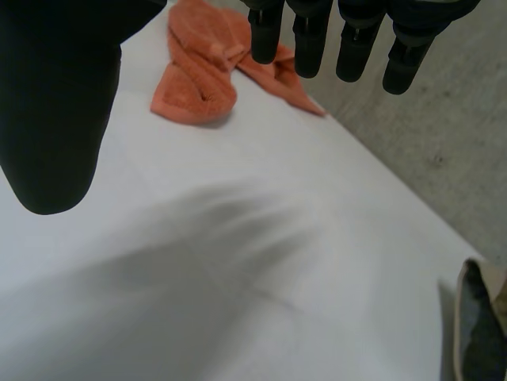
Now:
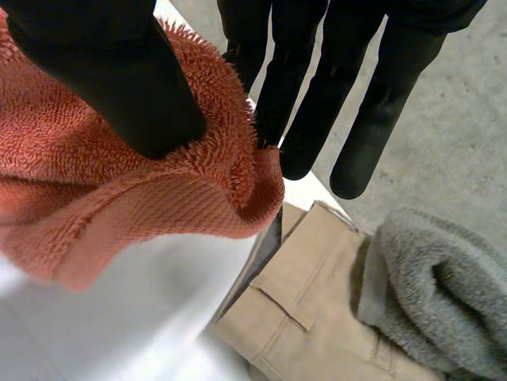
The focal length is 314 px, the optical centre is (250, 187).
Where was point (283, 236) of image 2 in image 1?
[494, 299]
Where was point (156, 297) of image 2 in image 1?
[379, 365]
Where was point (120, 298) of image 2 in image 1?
[349, 363]
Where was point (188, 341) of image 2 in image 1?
out of view
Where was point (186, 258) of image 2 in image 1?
[389, 321]
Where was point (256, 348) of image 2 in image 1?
out of view
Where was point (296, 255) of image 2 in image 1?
out of view
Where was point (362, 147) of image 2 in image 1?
moved
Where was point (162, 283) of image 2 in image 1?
[379, 349]
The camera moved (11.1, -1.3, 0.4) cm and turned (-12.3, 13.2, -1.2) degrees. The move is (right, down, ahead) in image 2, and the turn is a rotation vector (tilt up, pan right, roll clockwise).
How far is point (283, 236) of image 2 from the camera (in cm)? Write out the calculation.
In image 1: (494, 299)
Lens distortion: small
Without the rotation = (494, 299) rotated by (12.3, -13.2, 1.2) degrees = (385, 221)
Disparity in x = 385 - 283 = 102 px
Pixels from centre = 385 - 250 = 135 px
Depth = (focal length × move right - pixels from centre × move ahead) / disparity = (314 × 11.1 - 135 × 0.4) / 102 = (3485.4 - 54) / 102 = 3431.4 / 102 = 33.6 cm
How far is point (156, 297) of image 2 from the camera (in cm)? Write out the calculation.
In image 1: (379, 365)
Lens distortion: small
Without the rotation = (379, 365) rotated by (12.3, -13.2, 1.2) degrees = (290, 278)
Disparity in x = 290 - 156 = 134 px
Pixels from centre = 290 - 250 = 40 px
Depth = (focal length × move right - pixels from centre × move ahead) / disparity = (314 × 11.1 - 40 × 0.4) / 134 = (3485.4 - 16) / 134 = 3469.4 / 134 = 25.9 cm
